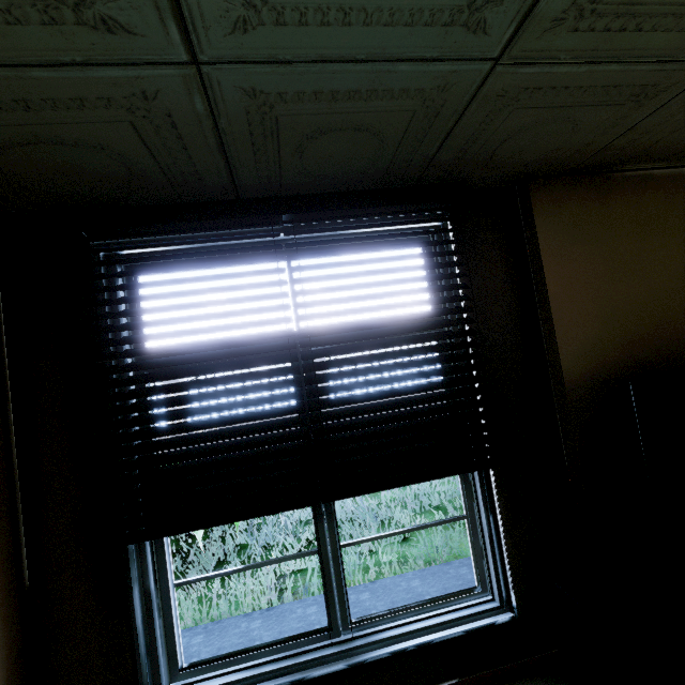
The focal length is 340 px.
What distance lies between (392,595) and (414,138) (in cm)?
364

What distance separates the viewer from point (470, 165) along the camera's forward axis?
187cm

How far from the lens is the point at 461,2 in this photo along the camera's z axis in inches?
38.1

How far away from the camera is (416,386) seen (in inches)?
77.3

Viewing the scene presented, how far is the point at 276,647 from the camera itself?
1.82m

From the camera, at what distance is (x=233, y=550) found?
4520mm

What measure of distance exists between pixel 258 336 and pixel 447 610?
1.88 meters

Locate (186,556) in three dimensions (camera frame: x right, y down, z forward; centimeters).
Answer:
(-207, 284, 456)

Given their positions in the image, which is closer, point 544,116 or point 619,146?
point 544,116

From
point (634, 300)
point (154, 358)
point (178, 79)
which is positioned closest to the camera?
point (178, 79)

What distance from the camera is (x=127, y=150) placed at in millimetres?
1358

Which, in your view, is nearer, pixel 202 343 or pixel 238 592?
pixel 202 343

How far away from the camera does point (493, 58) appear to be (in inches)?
46.8

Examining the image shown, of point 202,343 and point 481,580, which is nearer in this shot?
point 202,343

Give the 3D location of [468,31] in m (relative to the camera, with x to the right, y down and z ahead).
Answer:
(0.39, -0.96, 1.06)

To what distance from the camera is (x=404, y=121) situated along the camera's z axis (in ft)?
4.70

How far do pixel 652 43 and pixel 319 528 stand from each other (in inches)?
99.1

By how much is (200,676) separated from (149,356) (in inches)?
65.4

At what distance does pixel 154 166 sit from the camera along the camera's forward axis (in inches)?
58.3

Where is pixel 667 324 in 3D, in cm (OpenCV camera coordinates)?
(205, -11, 216)

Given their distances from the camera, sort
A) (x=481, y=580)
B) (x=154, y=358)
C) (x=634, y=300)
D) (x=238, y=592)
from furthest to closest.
(x=238, y=592), (x=634, y=300), (x=481, y=580), (x=154, y=358)

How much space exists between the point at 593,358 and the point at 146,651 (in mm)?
2895

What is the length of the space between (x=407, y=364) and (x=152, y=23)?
1.68 meters
